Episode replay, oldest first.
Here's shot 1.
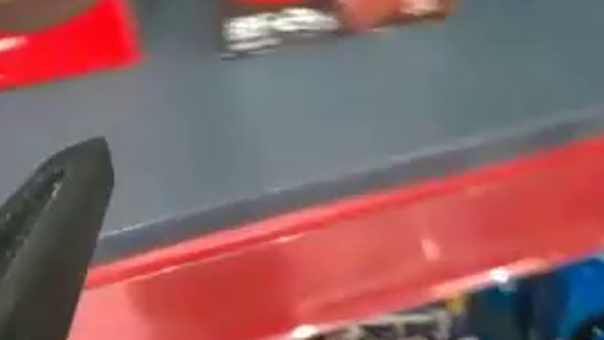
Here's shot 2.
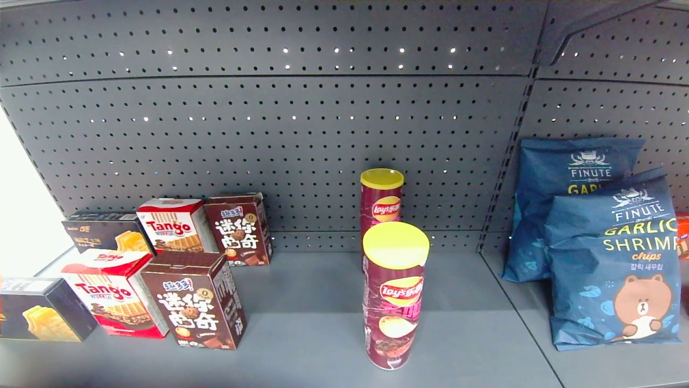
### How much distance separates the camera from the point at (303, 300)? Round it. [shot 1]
23 cm

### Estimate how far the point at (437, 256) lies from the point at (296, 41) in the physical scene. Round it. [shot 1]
10 cm

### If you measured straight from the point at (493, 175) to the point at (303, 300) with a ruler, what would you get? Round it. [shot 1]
7 cm

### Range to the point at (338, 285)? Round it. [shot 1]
23 cm

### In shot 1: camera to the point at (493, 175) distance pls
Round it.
23 cm

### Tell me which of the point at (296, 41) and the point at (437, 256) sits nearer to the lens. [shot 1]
the point at (437, 256)

